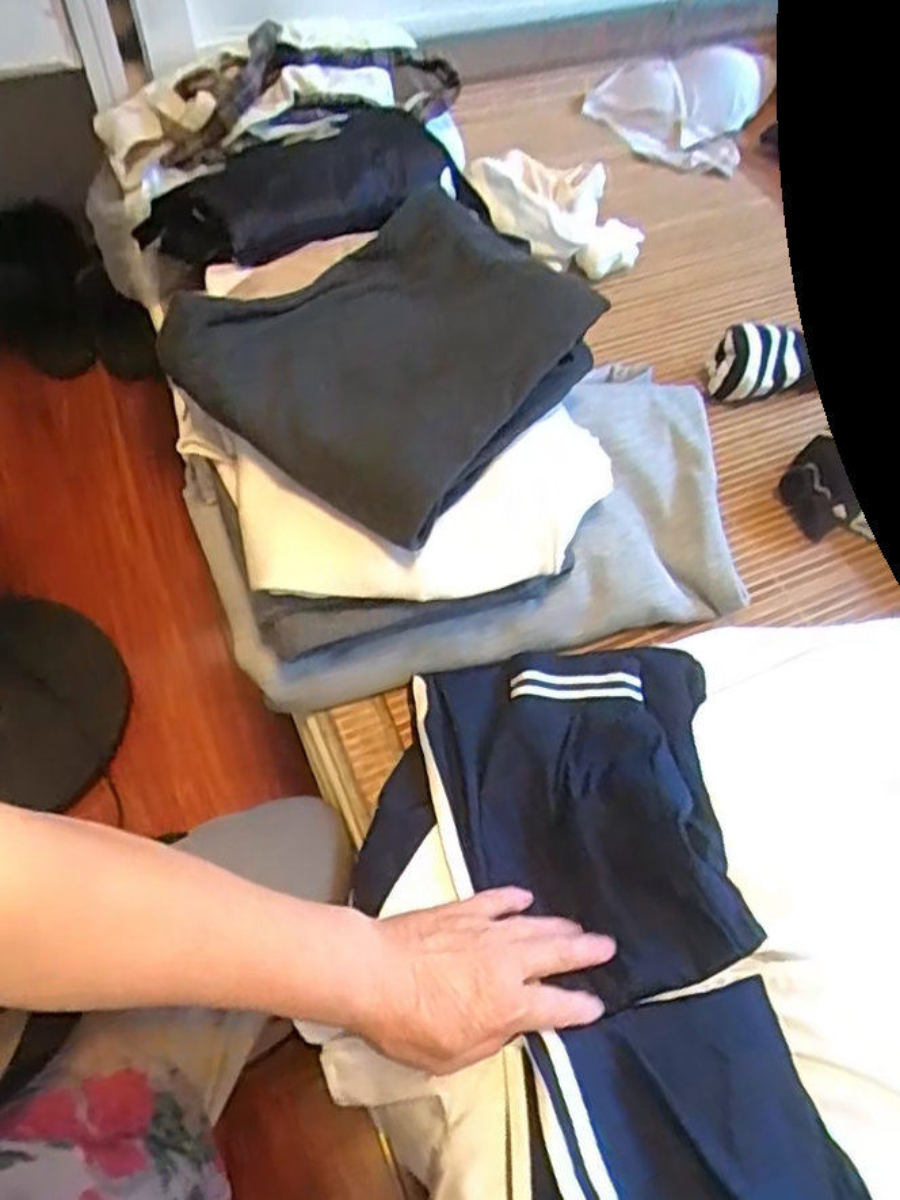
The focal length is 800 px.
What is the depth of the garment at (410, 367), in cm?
52.5
